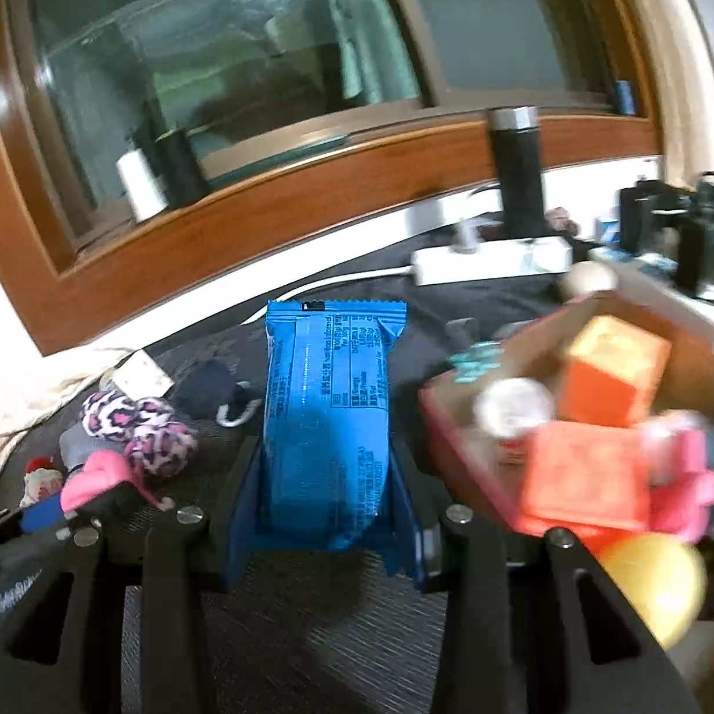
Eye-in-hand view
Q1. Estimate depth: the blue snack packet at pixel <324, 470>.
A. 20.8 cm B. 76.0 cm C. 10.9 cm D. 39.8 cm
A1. C

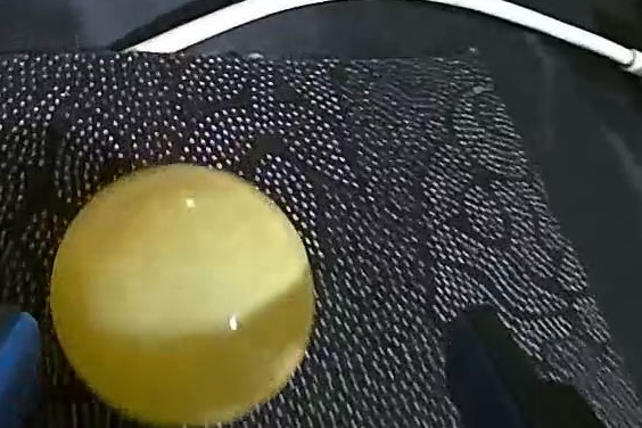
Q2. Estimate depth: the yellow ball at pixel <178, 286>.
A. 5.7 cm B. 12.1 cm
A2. B

